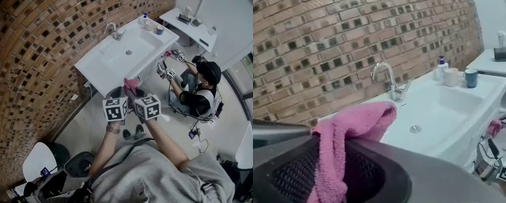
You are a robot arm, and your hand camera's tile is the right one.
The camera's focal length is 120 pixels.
Which one's nearer, the cloth at (334, 173) or the point at (353, 15)? -> Between the point at (353, 15) and the cloth at (334, 173), the nearer to the camera turns out to be the cloth at (334, 173).
Which one is more distant from the lens: the point at (377, 39) or the point at (407, 95)? -> Ranking the point at (377, 39) and the point at (407, 95) by depth, the farther comes out as the point at (407, 95).
Camera-to-point at (321, 106) range? -> The photo places the point at (321, 106) at a depth of 68.3 centimeters.
Tell me the distance from the camera to the point at (332, 134). -> From where the picture was taken, the point at (332, 134) is about 9.4 centimeters away.
Give an estimate of the distance between the cloth at (334, 173) and the point at (321, 106). -> A string stretched from the cloth at (334, 173) to the point at (321, 106) would measure 66.8 centimeters.
The point at (366, 155) — depth? -> The point at (366, 155) lies at roughly 8.0 centimeters from the camera.
